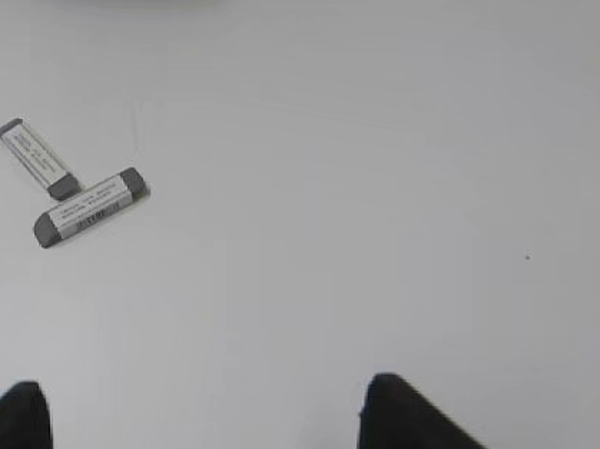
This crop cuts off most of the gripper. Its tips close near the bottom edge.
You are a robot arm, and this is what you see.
Operator: how far is the eraser at pixel (17, 135) in front of gripper along the direction its pointing
A) 873 mm B) 508 mm C) 296 mm D) 172 mm
Robot: C
Operator: Lateral offset, tool tip to the eraser at pixel (17, 135)?
A) left 102 mm B) right 102 mm
Robot: A
